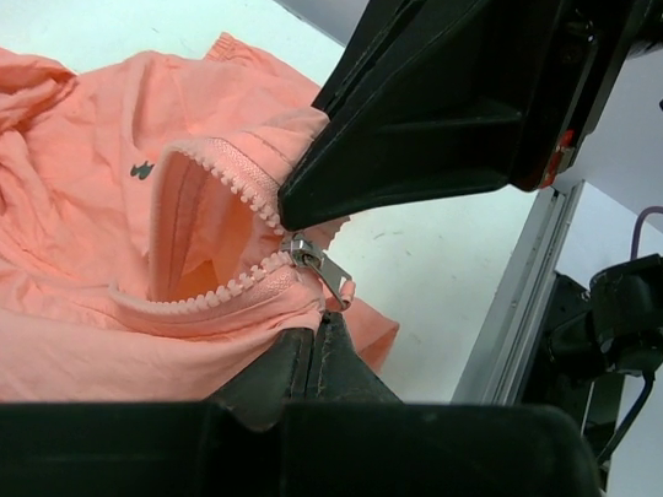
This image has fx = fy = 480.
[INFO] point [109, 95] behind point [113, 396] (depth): 32 cm
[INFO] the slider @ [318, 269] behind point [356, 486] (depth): 11 cm
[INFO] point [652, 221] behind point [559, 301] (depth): 13 cm
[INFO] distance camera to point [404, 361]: 45 cm
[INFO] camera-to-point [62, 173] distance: 41 cm
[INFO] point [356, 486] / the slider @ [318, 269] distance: 11 cm
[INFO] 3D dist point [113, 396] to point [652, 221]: 73 cm
